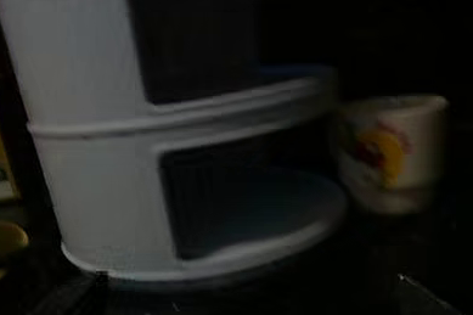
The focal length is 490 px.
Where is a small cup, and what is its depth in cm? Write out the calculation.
Position in the image: (389, 153)
Opposite edges: (336, 154), (443, 154)
Size in pixels = 443 − 336 = 107 px
Physical size ≈ 8.1 cm
Depth = focal length × physical size ÷ size in pixels = 490 × 8.1 ÷ 107 = 37.1 cm
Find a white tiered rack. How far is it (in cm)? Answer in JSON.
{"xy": [178, 117], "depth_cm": 28.6}
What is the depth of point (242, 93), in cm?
29.6
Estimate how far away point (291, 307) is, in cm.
29.4
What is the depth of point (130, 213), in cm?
31.2
